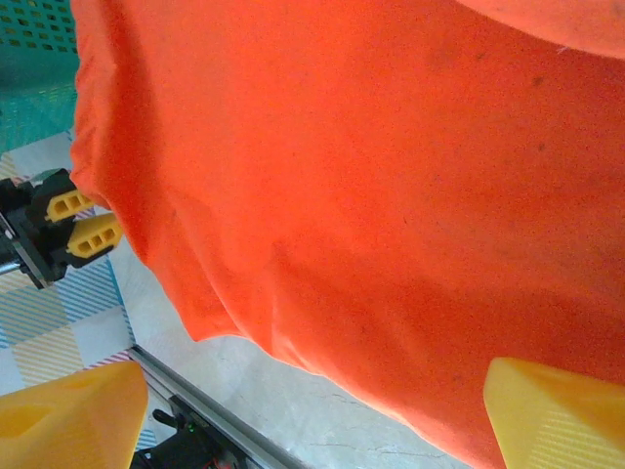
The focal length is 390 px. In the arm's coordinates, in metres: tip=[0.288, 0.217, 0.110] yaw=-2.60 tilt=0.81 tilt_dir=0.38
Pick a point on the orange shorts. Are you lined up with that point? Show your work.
Orange shorts: at (372, 176)
Where the gripper would land if it went straight down: (476, 269)
Gap right in the image ≈ -0.053 m
Gap up in the image ≈ 0.031 m
Image right, in the arm's axes = (cos(yaw), sin(yaw)) = (cos(-2.60), sin(-2.60)) = (-0.857, -0.516)
Image up, in the arm's axes = (-sin(yaw), cos(yaw)) = (0.516, -0.857)
Move = gap right * image right + gap up * image up = -0.053 * (-0.857, -0.516) + 0.031 * (0.516, -0.857) = (0.061, 0.001) m
Target = tip + move = (0.288, 0.217) + (0.061, 0.001) = (0.349, 0.218) m
Length of the move = sqrt(0.061^2 + 0.001^2) = 0.061 m
Lined up (within 0.02 m)? 0.061 >= 0.02, so no
